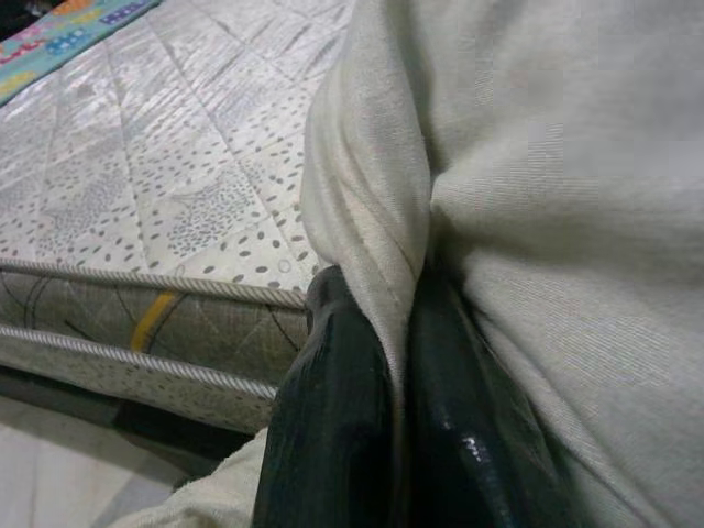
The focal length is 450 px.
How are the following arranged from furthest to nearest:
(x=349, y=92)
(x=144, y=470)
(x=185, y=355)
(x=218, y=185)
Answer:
(x=144, y=470) > (x=218, y=185) > (x=185, y=355) > (x=349, y=92)

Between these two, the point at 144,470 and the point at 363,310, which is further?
the point at 144,470

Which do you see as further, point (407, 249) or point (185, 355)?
point (185, 355)

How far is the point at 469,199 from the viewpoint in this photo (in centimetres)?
7.8

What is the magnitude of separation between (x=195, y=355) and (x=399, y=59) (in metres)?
0.29

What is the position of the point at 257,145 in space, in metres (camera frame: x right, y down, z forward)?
(-0.089, -0.110, 0.414)

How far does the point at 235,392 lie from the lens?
0.33 m

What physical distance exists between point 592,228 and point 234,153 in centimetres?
39.4

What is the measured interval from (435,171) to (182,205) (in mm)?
335

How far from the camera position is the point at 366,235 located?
79 millimetres

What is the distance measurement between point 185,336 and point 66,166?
0.32 metres

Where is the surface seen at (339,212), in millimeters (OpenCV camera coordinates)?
(-3, -10, 85)

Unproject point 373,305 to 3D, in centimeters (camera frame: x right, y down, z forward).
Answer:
(0.3, 0.7, 6.9)

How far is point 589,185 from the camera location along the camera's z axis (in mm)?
62

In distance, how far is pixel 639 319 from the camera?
6.0cm

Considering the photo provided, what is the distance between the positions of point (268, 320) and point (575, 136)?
24.4 centimetres

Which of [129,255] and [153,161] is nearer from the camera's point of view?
[129,255]

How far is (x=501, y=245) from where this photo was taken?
78 mm

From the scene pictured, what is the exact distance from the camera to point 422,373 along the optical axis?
0.203ft

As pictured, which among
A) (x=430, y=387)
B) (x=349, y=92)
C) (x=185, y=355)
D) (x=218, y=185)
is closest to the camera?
(x=430, y=387)

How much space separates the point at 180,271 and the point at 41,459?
62.4cm

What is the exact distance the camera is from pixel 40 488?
2.221ft

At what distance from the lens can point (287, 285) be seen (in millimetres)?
287
